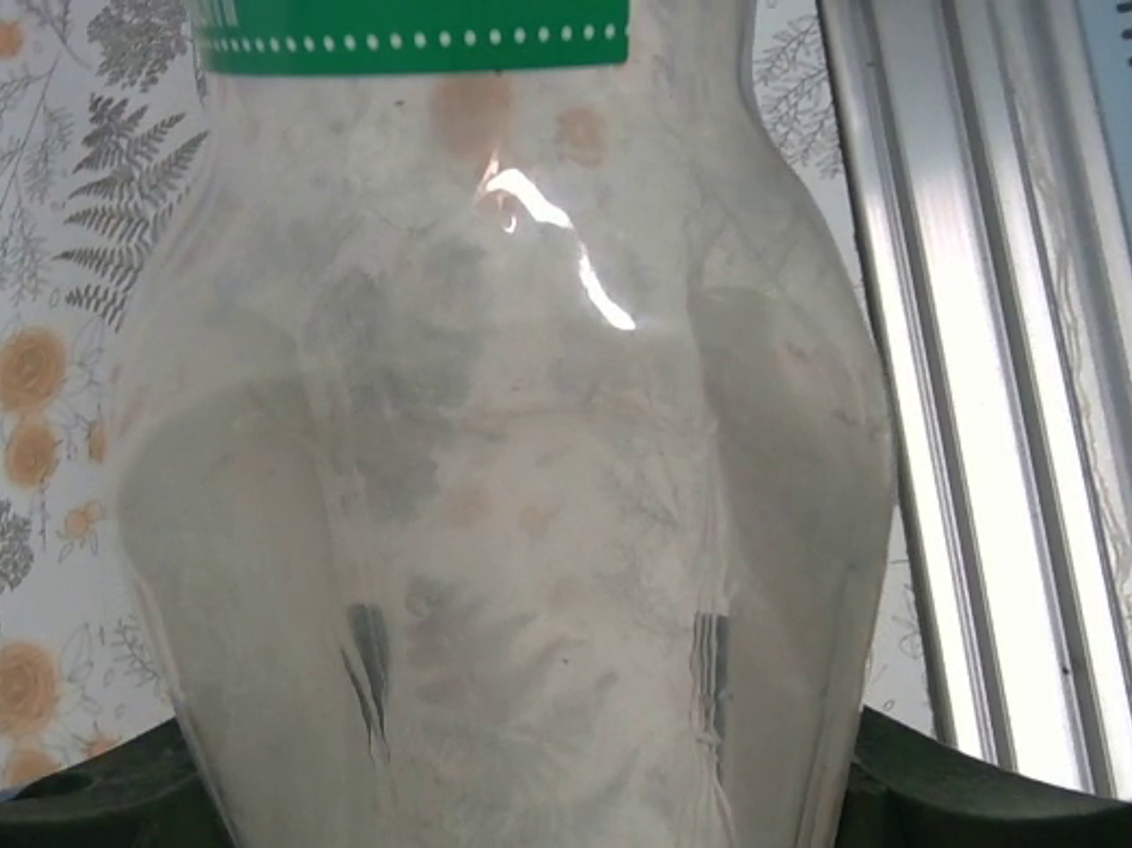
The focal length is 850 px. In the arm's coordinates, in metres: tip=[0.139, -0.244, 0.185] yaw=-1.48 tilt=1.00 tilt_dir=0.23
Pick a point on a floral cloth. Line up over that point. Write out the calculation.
Floral cloth: at (27, 129)
Going straight down, the gripper lands at: (648, 624)
Error right in the image: about -0.300 m
Error up in the image: about 0.240 m
Image right, in the arm's axes = (cos(yaw), sin(yaw)) = (cos(-1.48), sin(-1.48)) = (0.091, -0.996)
Image up, in the arm's axes = (-sin(yaw), cos(yaw)) = (0.996, 0.091)
Move = error right * image right + error up * image up = -0.300 * (0.091, -0.996) + 0.240 * (0.996, 0.091) = (0.212, 0.321) m
New position = tip + move = (0.139, -0.244) + (0.212, 0.321) = (0.351, 0.077) m
Length of the move = sqrt(0.212^2 + 0.321^2) = 0.385 m
Lined up before the move (within 0.02 m)? 0.385 >= 0.02, so no
